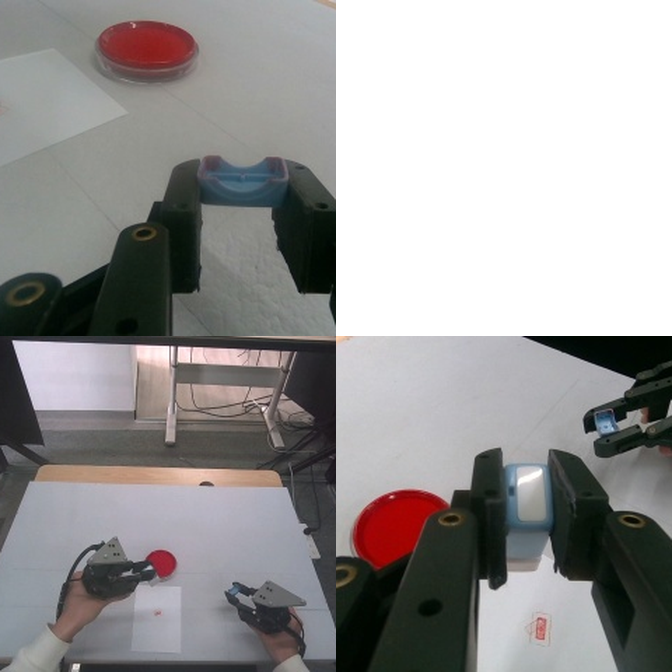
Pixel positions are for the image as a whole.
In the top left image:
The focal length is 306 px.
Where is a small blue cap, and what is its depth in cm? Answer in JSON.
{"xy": [241, 188], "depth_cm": 7.7}
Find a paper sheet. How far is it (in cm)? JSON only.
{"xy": [20, 111], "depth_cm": 18.8}
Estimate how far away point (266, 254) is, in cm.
14.1
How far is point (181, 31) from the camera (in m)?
0.255
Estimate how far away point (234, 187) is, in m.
0.077
